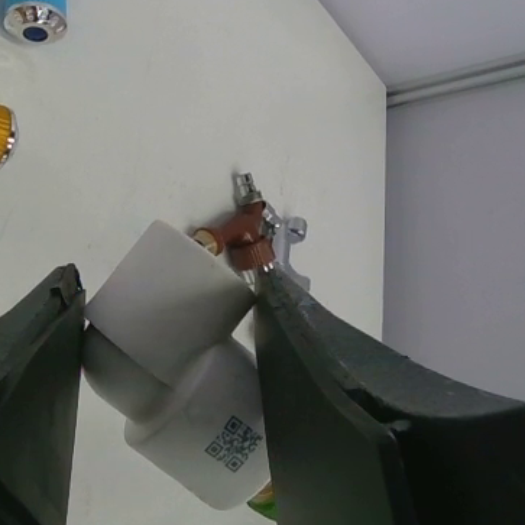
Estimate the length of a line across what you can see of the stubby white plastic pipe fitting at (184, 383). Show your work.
Real size ≈ 4.6 cm
Opposite edges: (134, 449), (253, 295)
Size in the image = √((253 − 134)² + (449 − 295)²) = 195 px
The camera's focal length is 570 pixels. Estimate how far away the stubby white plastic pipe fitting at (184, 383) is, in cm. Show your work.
Distance from the camera = focal length × real size ÷ size in the image = 570 × 4.6 ÷ 195 = 13.4 cm
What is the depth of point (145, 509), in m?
0.406
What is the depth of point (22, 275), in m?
0.347
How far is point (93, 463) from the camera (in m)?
0.374
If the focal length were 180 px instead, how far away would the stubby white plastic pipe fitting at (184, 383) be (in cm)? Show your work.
Distance from the camera = focal length × real size ÷ size in the image = 180 × 4.6 ÷ 195 = 4.2 cm
